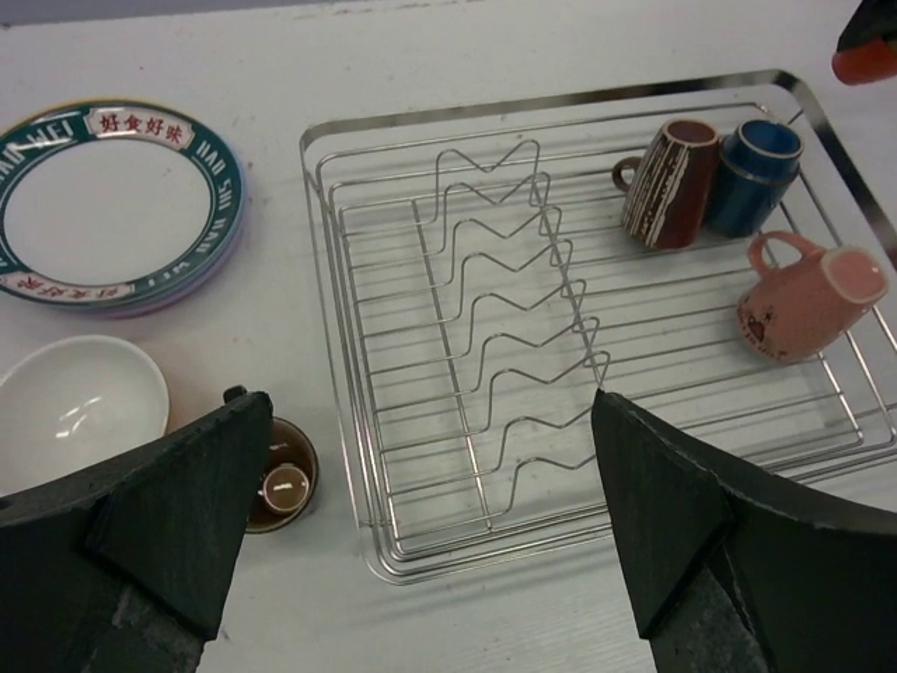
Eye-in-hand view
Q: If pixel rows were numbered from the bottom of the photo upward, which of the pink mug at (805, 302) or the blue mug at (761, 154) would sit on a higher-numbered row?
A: the blue mug
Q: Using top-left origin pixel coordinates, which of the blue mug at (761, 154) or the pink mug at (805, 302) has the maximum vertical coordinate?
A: the pink mug
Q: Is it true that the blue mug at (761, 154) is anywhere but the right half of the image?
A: no
